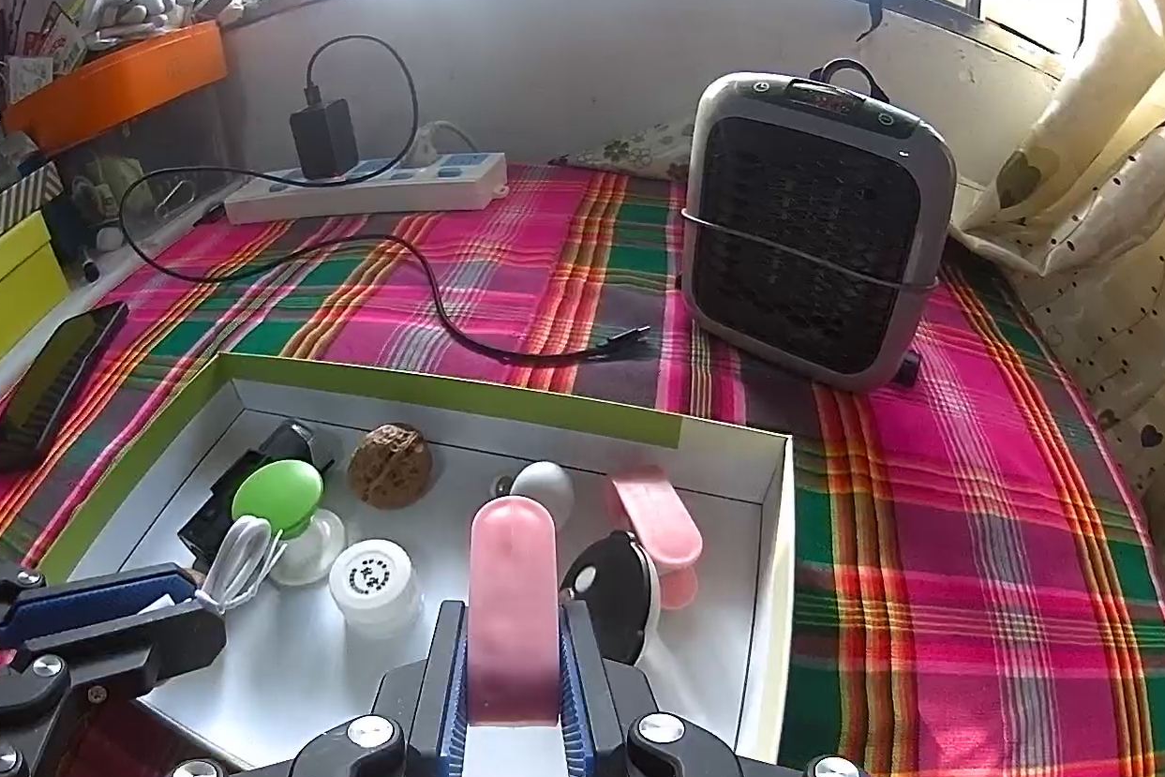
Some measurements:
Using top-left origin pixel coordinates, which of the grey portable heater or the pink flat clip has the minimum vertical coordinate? the grey portable heater
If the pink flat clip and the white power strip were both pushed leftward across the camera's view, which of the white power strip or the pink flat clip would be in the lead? the white power strip
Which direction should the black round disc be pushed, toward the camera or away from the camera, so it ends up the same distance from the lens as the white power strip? away from the camera
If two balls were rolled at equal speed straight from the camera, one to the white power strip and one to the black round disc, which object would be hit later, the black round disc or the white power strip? the white power strip
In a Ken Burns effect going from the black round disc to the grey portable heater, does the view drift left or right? right
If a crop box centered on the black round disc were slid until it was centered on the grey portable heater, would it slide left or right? right
